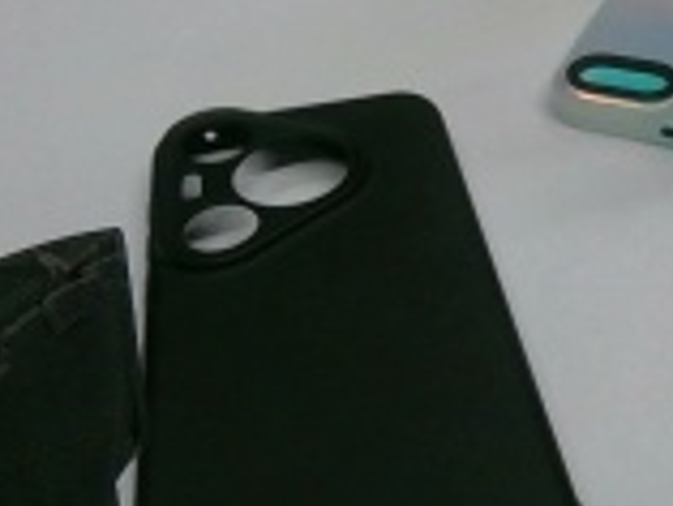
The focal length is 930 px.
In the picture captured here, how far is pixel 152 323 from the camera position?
0.20 metres

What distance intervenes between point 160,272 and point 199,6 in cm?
14.4

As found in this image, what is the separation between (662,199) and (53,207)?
0.16m

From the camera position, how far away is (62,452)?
0.08m

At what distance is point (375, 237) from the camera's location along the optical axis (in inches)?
8.48

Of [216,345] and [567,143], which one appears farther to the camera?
[567,143]

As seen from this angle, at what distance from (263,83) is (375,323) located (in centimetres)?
11.7

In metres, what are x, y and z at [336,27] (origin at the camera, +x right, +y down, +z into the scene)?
(0.001, -0.074, 0.308)

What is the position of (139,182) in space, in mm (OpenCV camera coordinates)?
(-51, -19, 259)

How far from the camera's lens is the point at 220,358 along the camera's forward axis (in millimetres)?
194

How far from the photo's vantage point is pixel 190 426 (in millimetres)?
182

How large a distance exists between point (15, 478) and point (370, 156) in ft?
0.57

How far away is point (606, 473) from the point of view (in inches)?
6.76

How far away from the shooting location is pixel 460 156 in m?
0.25

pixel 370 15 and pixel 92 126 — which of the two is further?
pixel 370 15

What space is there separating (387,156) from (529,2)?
0.347ft

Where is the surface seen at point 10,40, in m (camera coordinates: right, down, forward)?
(-0.103, -0.069, 0.323)

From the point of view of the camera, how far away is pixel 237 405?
0.18 m

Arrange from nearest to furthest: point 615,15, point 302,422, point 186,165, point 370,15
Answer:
point 302,422 < point 186,165 < point 615,15 < point 370,15

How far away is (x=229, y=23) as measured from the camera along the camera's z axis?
317 millimetres

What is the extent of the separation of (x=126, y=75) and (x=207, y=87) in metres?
0.03

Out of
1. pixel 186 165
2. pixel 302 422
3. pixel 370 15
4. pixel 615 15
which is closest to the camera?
pixel 302 422

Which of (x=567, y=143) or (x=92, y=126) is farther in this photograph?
(x=92, y=126)
